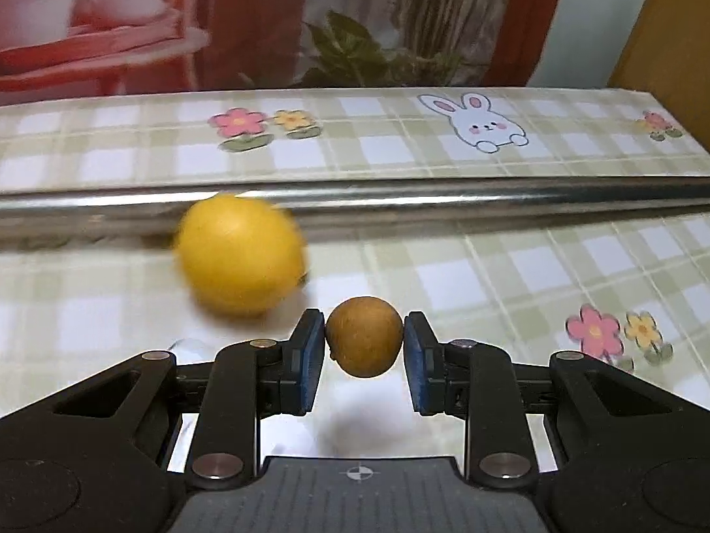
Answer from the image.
Q: how wide would u say the yellow fruit at <241, 248> is
A: The yellow fruit at <241, 248>: about 5.7 centimetres.
Q: How far is the yellow fruit at <241, 248> from where the picture was taken?
A: Estimated at 20.5 centimetres.
Q: How much distance lies between the yellow fruit at <241, 248> and the small round brown fruit at <364, 328>, point to point?
A: Around 8.6 centimetres.
